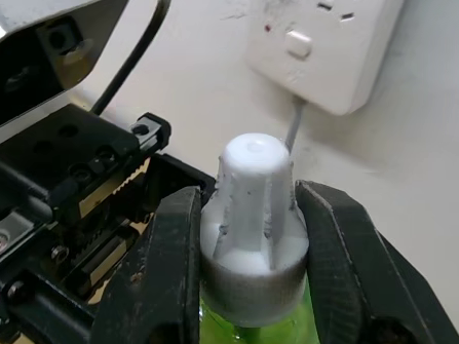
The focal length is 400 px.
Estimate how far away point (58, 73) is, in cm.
11.2
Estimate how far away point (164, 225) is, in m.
0.079
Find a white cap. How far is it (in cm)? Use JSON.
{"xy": [254, 238], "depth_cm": 8.4}
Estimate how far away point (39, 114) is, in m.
0.138
